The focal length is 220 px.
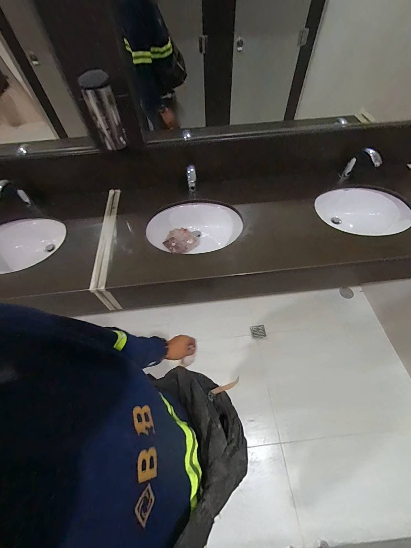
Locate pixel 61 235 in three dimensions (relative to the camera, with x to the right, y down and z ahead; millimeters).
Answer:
(-734, -197, 1112)

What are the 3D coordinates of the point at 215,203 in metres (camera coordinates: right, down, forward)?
(0.048, -0.358, 1.101)

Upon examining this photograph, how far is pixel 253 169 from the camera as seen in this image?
3.748 ft

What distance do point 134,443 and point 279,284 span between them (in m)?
0.834

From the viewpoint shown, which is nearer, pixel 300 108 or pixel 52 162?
pixel 52 162

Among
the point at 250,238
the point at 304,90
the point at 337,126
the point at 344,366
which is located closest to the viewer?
the point at 250,238

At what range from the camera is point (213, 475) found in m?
0.303

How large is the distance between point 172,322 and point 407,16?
2.544m

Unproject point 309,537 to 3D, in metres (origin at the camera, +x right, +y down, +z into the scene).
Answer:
(0.484, 1.230, 1.019)

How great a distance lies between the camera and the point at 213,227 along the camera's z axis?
3.805ft

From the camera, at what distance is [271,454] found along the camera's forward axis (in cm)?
118.6

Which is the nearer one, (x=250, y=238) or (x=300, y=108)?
(x=250, y=238)

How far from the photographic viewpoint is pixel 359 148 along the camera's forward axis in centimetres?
113.5

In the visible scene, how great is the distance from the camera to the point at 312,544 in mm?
1007

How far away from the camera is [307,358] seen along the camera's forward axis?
1433 mm

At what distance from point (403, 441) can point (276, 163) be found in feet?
5.334

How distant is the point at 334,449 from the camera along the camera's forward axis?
1.175 meters

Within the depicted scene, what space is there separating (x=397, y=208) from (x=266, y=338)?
103.4 cm

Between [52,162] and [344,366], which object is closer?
[52,162]

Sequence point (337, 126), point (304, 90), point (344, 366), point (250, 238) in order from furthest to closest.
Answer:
1. point (304, 90)
2. point (344, 366)
3. point (337, 126)
4. point (250, 238)

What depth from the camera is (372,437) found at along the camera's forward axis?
1.182 m

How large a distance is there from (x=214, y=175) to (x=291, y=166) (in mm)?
426

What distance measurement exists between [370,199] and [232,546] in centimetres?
178.5
